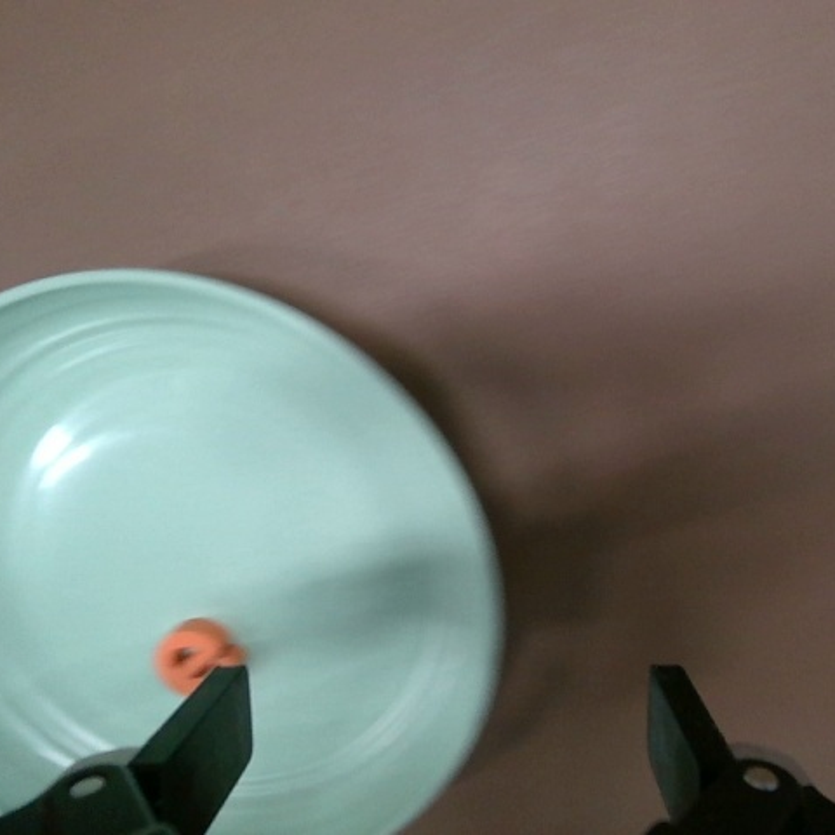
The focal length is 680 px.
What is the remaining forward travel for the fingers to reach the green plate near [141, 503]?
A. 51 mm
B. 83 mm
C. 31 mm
A. 51 mm

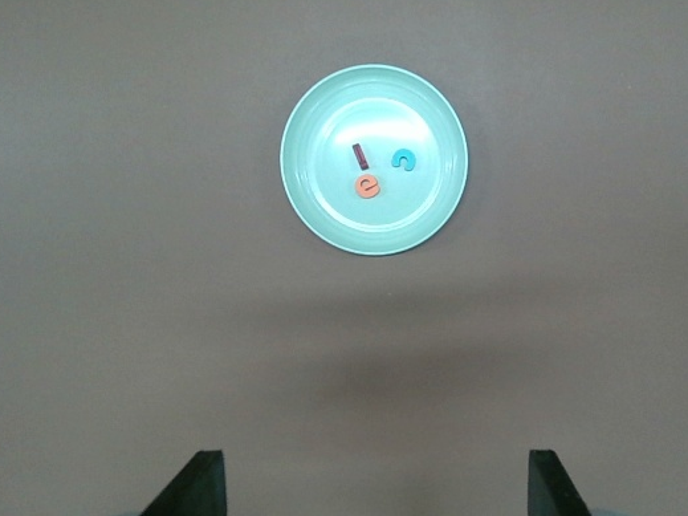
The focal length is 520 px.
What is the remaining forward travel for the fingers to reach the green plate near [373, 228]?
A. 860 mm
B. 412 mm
B. 412 mm

